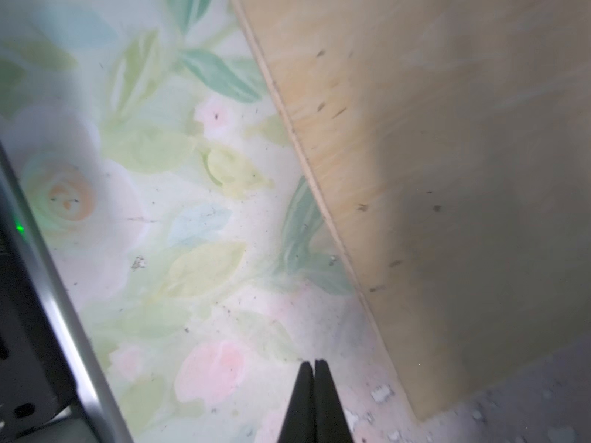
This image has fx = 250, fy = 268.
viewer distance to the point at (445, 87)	13.3 centimeters.
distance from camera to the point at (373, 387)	14.7 centimeters.
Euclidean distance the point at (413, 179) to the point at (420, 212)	1.8 centimeters.
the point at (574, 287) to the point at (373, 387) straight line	13.3 centimeters.
